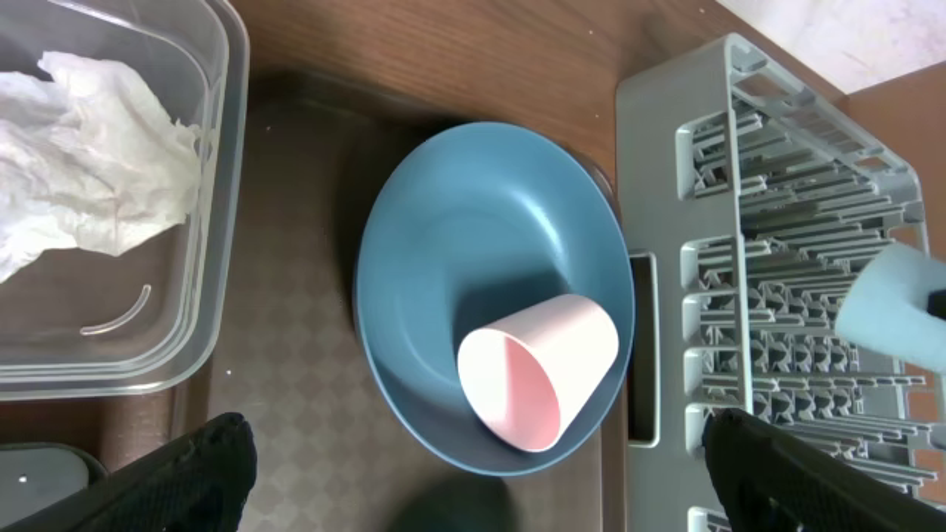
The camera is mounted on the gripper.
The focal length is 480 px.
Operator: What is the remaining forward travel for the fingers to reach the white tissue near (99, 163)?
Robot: 9.0 cm
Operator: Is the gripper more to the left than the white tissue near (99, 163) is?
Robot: No
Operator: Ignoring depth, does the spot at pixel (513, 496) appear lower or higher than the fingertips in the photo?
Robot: Lower
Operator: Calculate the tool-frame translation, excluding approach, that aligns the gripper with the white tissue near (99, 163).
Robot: 12.8 cm to the left, 3.2 cm up
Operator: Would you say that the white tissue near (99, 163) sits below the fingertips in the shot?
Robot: No
